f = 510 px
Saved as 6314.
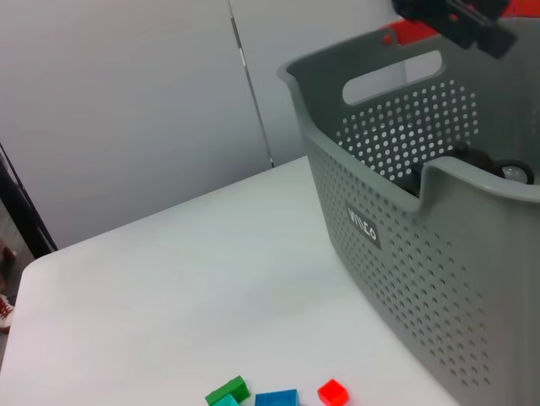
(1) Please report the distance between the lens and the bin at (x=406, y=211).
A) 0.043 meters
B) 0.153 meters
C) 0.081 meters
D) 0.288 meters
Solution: D
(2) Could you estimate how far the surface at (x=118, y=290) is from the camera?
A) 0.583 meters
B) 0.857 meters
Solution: A
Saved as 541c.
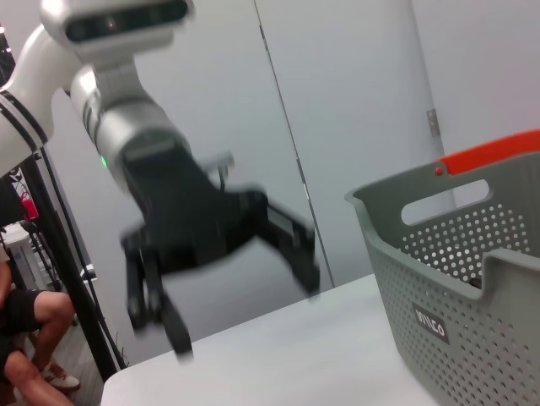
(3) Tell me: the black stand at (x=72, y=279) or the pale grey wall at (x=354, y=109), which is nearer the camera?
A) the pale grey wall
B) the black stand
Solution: A
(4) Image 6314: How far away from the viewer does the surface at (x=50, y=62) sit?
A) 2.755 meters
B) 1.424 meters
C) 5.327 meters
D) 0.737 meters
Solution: D
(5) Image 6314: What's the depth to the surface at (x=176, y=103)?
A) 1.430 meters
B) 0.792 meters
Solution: B
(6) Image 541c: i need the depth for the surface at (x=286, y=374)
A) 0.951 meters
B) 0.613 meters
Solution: B
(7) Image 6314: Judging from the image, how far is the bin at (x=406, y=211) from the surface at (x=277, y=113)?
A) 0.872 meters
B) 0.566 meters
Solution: B
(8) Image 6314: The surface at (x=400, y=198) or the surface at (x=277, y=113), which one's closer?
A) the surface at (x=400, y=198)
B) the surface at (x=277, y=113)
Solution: A
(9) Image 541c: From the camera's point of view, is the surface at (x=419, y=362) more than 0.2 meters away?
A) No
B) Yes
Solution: B
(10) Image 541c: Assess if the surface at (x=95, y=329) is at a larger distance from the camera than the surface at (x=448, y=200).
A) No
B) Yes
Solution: B
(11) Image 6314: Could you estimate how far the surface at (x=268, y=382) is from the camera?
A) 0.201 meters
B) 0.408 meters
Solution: B
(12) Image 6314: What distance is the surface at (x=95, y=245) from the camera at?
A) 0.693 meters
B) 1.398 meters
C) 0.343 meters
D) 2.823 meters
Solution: A
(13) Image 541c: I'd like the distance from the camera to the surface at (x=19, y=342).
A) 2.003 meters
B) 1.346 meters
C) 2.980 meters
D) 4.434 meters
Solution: A
